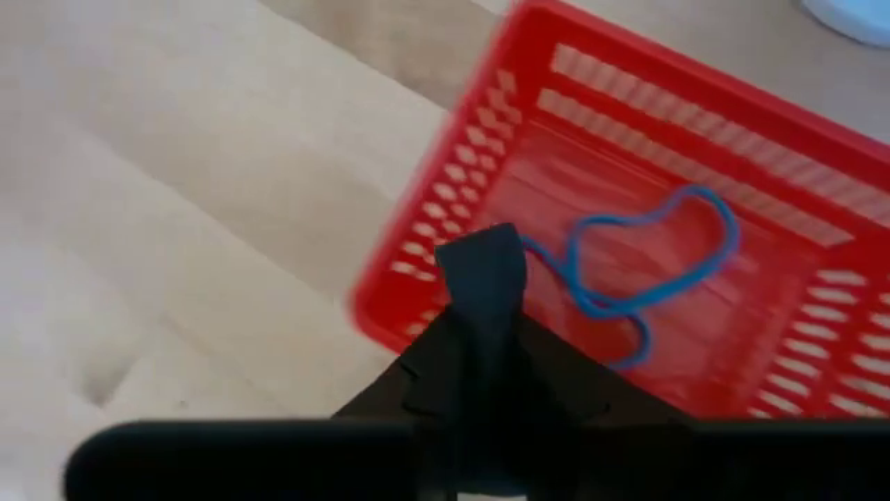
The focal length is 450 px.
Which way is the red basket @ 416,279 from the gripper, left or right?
left

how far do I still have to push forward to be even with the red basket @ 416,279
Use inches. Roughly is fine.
2 in

